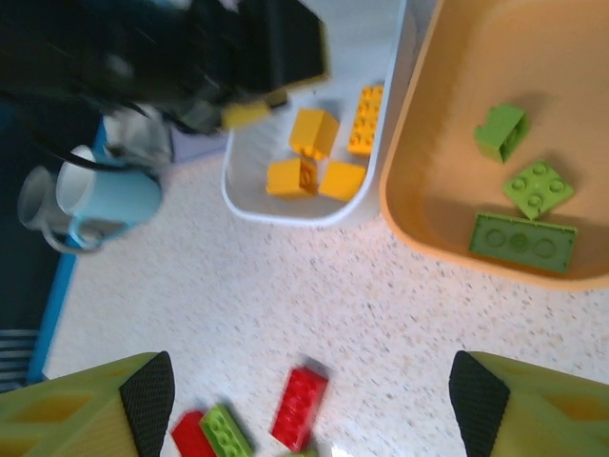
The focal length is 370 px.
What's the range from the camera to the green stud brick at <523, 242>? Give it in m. 0.261 meters
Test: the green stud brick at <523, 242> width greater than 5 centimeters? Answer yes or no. no
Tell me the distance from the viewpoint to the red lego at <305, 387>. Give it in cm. 32.4 centimeters
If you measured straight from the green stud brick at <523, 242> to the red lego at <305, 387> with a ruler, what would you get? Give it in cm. 21.0 centimeters
